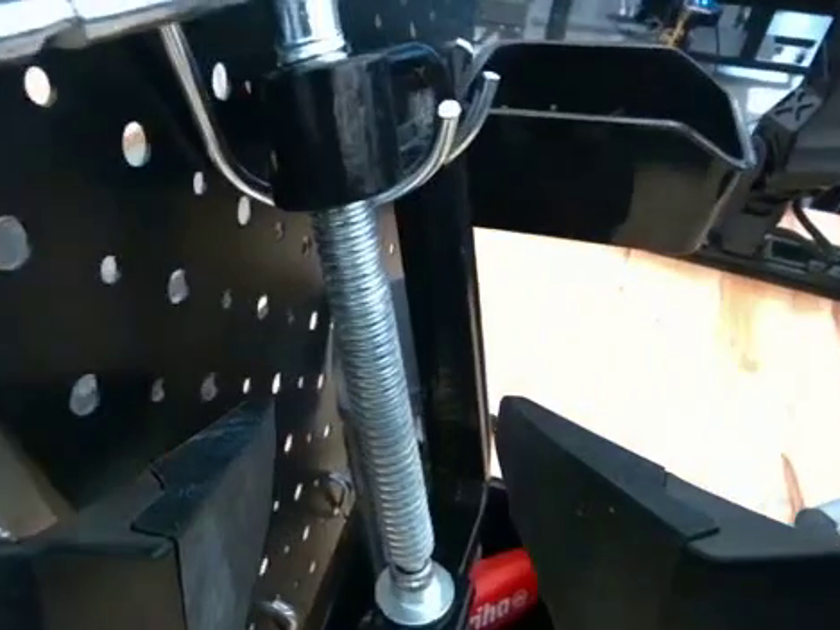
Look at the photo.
Is the black C-clamp at (355, 126) within the 10 cm mark from the gripper's fingertips when measured in a straight line? yes
To widen the gripper's gap from the red-handled screwdriver at (489, 584), is a move to the left or to the right needed? left
relative to the red-handled screwdriver at (489, 584), is the black C-clamp at (355, 126) down or up in the photo up
Quick one: is the black C-clamp at (355, 126) closer to the lens than the red-handled screwdriver at (489, 584), or farther? closer
